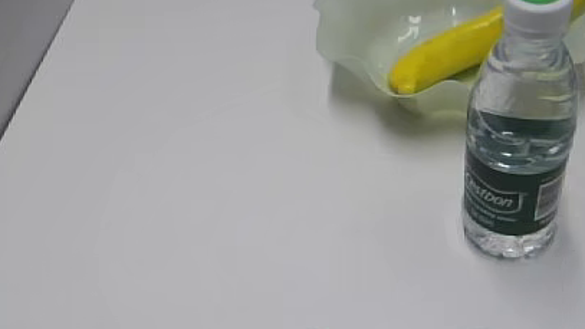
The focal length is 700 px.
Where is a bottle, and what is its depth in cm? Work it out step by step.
Location: (523, 94)
Edges: (469, 113), (575, 121)
Span in pixels = sqrt((575 - 469)^2 + (121 - 113)^2) = 106 px
True span ≈ 5.4 cm
Depth = focal length * true span / span in pixels = 700 * 5.4 / 106 = 35.7 cm
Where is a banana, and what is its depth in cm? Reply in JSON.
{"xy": [463, 46], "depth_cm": 53.8}
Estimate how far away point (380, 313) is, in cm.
41.6
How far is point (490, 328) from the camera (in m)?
0.405
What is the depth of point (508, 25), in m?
0.336
